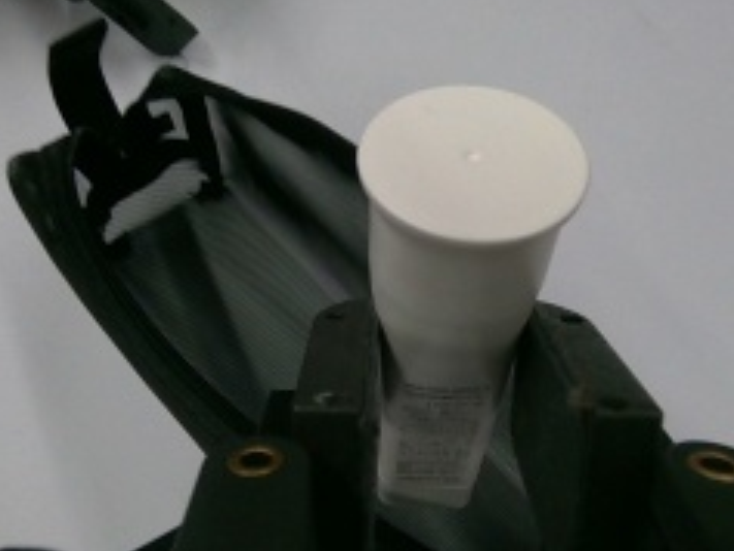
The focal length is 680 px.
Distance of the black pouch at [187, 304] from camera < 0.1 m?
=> nope
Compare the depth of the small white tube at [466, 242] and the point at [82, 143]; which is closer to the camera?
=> the small white tube at [466, 242]
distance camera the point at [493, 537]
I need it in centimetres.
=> 20.0 cm
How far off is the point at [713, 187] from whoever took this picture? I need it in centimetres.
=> 26.2 cm
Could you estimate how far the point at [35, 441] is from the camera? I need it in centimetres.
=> 22.4 cm
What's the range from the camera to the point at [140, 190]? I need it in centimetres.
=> 24.9 cm
